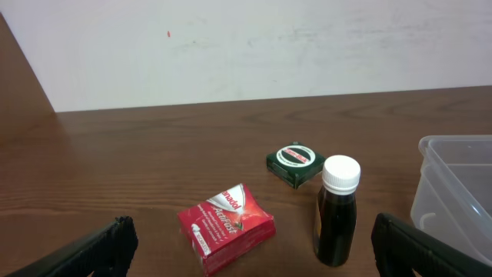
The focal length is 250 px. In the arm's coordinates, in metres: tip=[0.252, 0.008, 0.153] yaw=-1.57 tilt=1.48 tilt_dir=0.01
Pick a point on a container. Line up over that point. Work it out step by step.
Container: pixel (451, 208)
Going straight down, the gripper lands: below the picture
Offset right in the picture ≈ 0.164 m
Offset up in the picture ≈ 0.081 m
Picture right, in the arm's axes = (cos(yaw), sin(yaw)) = (cos(-1.57), sin(-1.57)) = (0.001, -1.000)
Picture up, in the arm's axes = (-sin(yaw), cos(yaw)) = (1.000, 0.001)
Move = offset right × picture right + offset up × picture up = 0.164 × (0.001, -1.000) + 0.081 × (1.000, 0.001) = (0.081, -0.164) m
Goal = tip + move = (0.252, 0.008) + (0.081, -0.164) = (0.333, -0.156) m
Length of the move = √(0.081² + (-0.164)²) = 0.183 m
Already lined up (within 0.02 m)? 0.183 ≥ 0.02, so no
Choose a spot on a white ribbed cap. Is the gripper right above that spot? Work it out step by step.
White ribbed cap: pixel (340, 168)
Going straight down, the gripper lands: below the picture
Offset right in the picture ≈ 0.075 m
Offset up in the picture ≈ 0.101 m
Picture right, in the arm's axes = (cos(yaw), sin(yaw)) = (cos(-1.57), sin(-1.57)) = (0.001, -1.000)
Picture up, in the arm's axes = (-sin(yaw), cos(yaw)) = (1.000, 0.001)
Move = offset right × picture right + offset up × picture up = 0.075 × (0.001, -1.000) + 0.101 × (1.000, 0.001) = (0.101, -0.075) m
Goal = tip + move = (0.252, 0.008) + (0.101, -0.075) = (0.353, -0.067) m
Length of the move = √(0.101² + (-0.075)²) = 0.126 m
Lined up (within 0.02 m)? 0.126 ≥ 0.02, so no
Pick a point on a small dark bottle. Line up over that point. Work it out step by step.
Small dark bottle: pixel (335, 218)
Going straight down, the gripper lands: below the picture
Offset right in the picture ≈ 0.072 m
Offset up in the picture ≈ 0.087 m
Picture right, in the arm's axes = (cos(yaw), sin(yaw)) = (cos(-1.57), sin(-1.57)) = (0.001, -1.000)
Picture up, in the arm's axes = (-sin(yaw), cos(yaw)) = (1.000, 0.001)
Move = offset right × picture right + offset up × picture up = 0.072 × (0.001, -1.000) + 0.087 × (1.000, 0.001) = (0.087, -0.072) m
Goal = tip + move = (0.252, 0.008) + (0.087, -0.072) = (0.339, -0.064) m
Length of the move = √(0.087² + (-0.072)²) = 0.113 m
Already lined up (within 0.02 m)? 0.113 ≥ 0.02, so no
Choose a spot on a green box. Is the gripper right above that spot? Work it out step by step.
Green box: pixel (294, 162)
Going straight down, the gripper lands: below the picture
Offset right in the picture ≈ 0.058 m
Offset up in the picture ≈ 0.224 m
Picture right, in the arm's axes = (cos(yaw), sin(yaw)) = (cos(-1.57), sin(-1.57)) = (0.001, -1.000)
Picture up, in the arm's axes = (-sin(yaw), cos(yaw)) = (1.000, 0.001)
Move = offset right × picture right + offset up × picture up = 0.058 × (0.001, -1.000) + 0.224 × (1.000, 0.001) = (0.224, -0.058) m
Goal = tip + move = (0.252, 0.008) + (0.224, -0.058) = (0.476, -0.050) m
Length of the move = √(0.224² + (-0.058)²) = 0.231 m
Lined up (within 0.02 m)? 0.231 ≥ 0.02, so no
